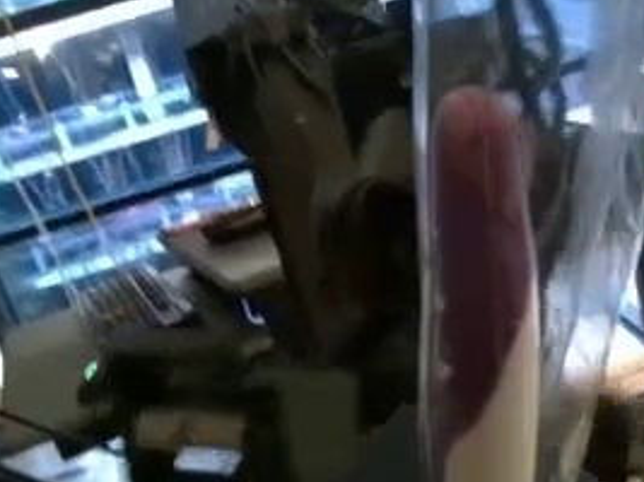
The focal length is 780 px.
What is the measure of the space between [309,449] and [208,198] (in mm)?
3482

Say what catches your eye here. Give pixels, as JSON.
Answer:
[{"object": "pink-handled toothbrush", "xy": [481, 350]}]

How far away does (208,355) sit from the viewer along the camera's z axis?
0.22 meters

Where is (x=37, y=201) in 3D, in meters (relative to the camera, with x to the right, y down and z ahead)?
(-1.252, -0.169, 3.581)

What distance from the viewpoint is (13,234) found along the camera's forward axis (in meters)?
3.60

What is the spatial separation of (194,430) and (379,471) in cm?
15.0

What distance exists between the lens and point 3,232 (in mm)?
3594

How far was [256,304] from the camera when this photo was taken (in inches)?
42.29

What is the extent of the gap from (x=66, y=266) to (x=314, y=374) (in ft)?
11.88

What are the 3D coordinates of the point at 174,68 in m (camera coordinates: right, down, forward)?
(-0.628, -0.741, 3.508)

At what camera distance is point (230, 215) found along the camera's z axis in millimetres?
1370

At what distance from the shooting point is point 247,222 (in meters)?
1.32

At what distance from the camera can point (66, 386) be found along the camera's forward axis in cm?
105.6

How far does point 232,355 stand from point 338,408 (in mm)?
39

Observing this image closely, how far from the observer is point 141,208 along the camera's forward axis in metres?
3.61
